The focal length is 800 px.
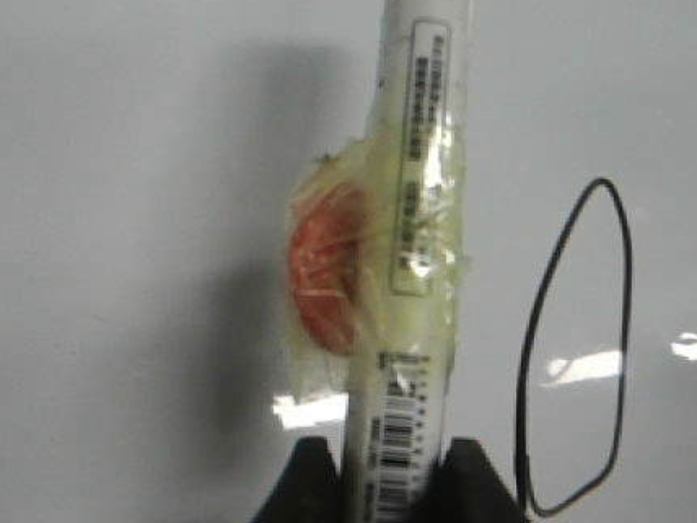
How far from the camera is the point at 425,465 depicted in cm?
10.4

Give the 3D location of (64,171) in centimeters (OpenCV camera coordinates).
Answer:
(-5.3, -1.7, 15.5)

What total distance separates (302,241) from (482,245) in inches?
3.07

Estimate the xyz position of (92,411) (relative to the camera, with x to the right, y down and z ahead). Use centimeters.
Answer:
(-4.8, 2.8, 15.5)

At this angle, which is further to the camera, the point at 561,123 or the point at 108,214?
the point at 561,123

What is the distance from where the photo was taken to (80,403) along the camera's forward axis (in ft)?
0.505

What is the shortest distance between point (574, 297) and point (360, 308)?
4.05 inches

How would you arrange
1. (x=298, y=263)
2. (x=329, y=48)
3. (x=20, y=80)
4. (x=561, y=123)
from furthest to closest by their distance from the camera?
(x=561, y=123) → (x=329, y=48) → (x=20, y=80) → (x=298, y=263)

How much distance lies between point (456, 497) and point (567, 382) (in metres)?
0.111

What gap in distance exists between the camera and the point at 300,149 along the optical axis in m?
0.172

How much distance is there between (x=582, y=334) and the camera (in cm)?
19.9

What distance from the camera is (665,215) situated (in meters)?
0.210

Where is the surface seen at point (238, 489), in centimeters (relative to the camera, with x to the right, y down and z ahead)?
(-2.2, 4.6, 16.4)

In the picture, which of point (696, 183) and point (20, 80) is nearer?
point (20, 80)

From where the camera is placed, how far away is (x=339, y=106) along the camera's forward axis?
175mm

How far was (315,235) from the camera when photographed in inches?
4.68

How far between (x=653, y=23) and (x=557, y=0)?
3.1 cm

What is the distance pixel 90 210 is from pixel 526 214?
99 millimetres

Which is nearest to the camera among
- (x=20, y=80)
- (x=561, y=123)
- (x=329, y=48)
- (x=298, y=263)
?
(x=298, y=263)

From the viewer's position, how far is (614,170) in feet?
0.668

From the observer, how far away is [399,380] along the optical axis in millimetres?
106

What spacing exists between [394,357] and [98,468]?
7.6 cm
